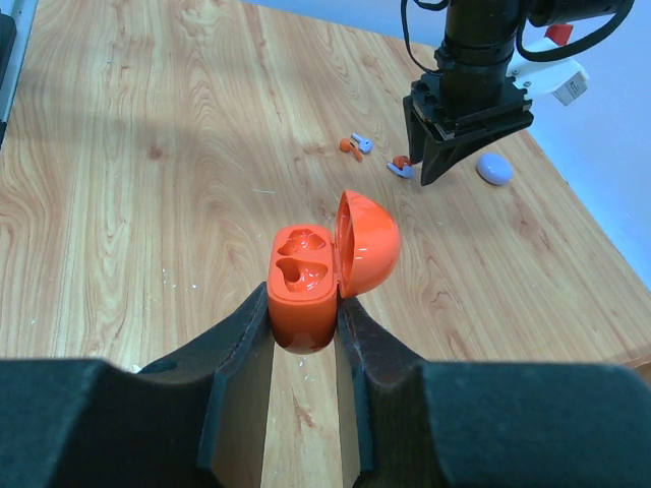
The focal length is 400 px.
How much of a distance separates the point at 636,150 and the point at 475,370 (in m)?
0.689

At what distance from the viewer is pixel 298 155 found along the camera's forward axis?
432mm

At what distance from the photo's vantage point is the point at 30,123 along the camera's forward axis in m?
0.337

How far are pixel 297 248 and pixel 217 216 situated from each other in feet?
0.753

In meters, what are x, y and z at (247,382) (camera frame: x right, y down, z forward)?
(-0.016, 0.031, 0.087)

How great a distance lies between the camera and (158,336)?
0.271 metres

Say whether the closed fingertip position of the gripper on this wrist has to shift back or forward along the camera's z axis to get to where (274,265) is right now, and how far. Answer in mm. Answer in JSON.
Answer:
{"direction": "back", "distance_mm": 27}

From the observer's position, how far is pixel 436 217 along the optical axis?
1.482ft

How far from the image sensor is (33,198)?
29.8cm

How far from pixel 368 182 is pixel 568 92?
0.689ft

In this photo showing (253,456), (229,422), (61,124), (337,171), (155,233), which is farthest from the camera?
(337,171)

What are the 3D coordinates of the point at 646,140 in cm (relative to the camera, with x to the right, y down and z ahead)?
(44.9, -13.9, 54.2)

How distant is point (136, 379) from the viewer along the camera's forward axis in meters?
0.041

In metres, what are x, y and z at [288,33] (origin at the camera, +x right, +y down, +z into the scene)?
(-0.051, -0.312, 0.588)

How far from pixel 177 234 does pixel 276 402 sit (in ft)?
0.505

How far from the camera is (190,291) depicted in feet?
0.978

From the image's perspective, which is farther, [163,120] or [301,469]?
[163,120]

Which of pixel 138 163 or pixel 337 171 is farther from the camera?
pixel 337 171

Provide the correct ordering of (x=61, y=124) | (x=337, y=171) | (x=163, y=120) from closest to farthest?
1. (x=61, y=124)
2. (x=163, y=120)
3. (x=337, y=171)

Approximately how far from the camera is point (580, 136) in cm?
62.4

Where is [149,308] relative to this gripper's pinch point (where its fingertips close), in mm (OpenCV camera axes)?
(-117, 28, 130)

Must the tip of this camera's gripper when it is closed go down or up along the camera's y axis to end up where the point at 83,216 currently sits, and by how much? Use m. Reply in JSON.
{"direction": "up", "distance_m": 0.039}

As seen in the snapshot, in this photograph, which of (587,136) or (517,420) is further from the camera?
(587,136)

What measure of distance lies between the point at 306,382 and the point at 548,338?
0.873 feet

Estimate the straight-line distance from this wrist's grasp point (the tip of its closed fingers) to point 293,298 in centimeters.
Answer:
4.1

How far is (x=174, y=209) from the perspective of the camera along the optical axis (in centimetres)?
33.6

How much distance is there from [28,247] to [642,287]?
0.672 m
